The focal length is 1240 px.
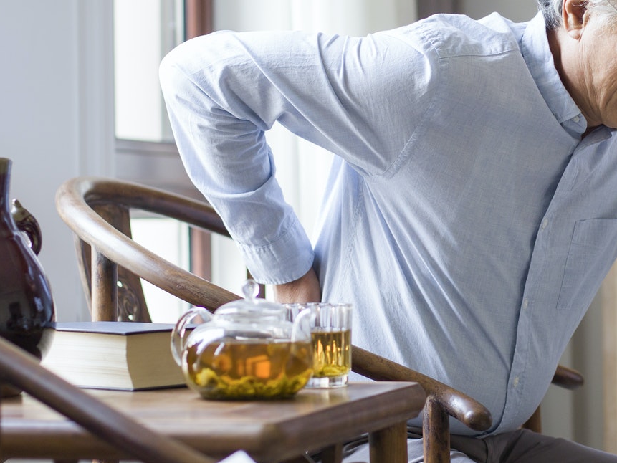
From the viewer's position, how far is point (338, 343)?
46.6 inches

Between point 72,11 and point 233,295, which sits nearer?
point 233,295

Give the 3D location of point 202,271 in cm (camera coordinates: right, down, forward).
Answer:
(-20, 8, 242)

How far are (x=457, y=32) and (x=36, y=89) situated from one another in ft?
2.24

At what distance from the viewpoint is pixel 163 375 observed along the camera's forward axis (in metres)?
1.17

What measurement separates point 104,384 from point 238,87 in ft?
1.25

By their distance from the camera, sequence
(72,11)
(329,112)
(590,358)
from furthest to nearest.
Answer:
(590,358) → (72,11) → (329,112)

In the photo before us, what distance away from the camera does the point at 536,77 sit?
1.43m

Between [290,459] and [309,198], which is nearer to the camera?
[290,459]

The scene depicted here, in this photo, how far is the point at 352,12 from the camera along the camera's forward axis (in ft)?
7.55

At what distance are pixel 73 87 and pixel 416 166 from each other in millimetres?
680

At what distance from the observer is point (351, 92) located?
1341 millimetres

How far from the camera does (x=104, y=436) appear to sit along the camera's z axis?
89 centimetres

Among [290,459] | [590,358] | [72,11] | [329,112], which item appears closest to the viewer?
[290,459]

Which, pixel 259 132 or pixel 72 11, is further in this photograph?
pixel 72 11

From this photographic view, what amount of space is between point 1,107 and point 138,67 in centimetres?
54

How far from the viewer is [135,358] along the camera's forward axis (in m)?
1.15

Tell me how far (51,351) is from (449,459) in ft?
1.30

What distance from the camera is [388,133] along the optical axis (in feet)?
4.46

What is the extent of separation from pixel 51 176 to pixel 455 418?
0.77m

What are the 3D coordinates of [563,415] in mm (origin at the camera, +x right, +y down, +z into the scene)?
(596, 432, 2877)

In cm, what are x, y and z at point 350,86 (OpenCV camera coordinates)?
(4, -16, 134)

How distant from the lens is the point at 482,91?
4.52ft
